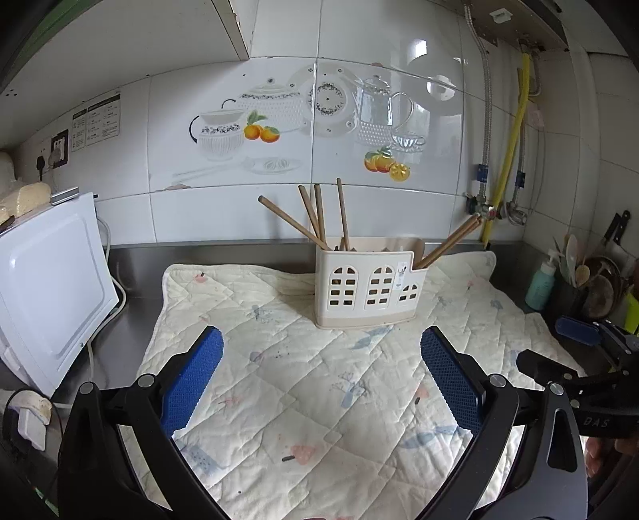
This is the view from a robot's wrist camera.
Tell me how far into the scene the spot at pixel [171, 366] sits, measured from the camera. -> 7.3 centimetres
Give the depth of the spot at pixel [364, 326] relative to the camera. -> 41.6 centimetres
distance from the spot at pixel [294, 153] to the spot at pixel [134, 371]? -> 46.5 centimetres
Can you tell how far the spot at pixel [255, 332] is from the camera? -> 38.7 centimetres
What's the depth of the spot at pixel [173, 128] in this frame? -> 35.4 centimetres
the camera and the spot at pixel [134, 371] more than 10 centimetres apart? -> yes
